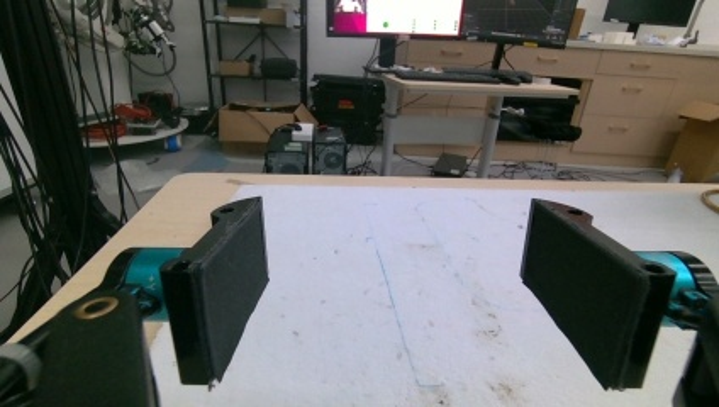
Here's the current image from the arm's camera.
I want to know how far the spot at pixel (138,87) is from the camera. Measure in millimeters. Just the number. 2807
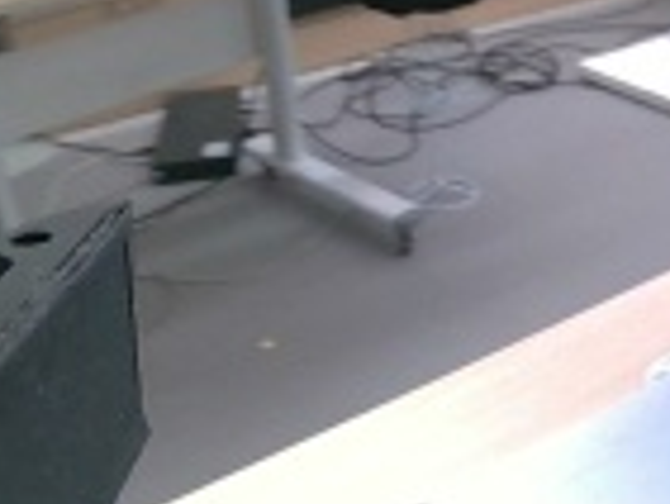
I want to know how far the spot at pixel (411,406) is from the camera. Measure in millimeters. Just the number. 479
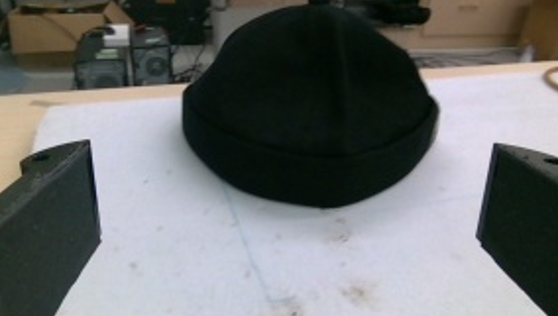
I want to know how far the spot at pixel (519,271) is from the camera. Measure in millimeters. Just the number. 93
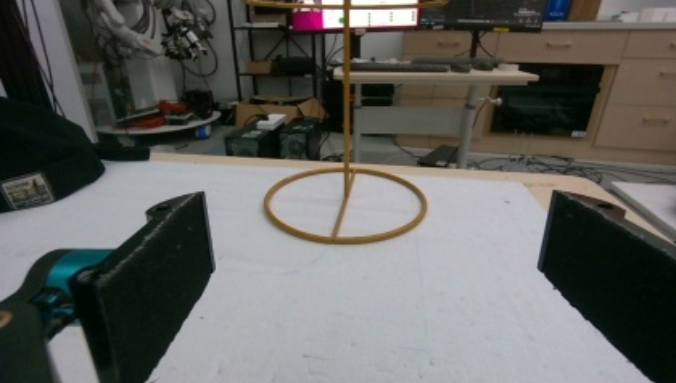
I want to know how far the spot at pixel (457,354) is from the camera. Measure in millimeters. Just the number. 186
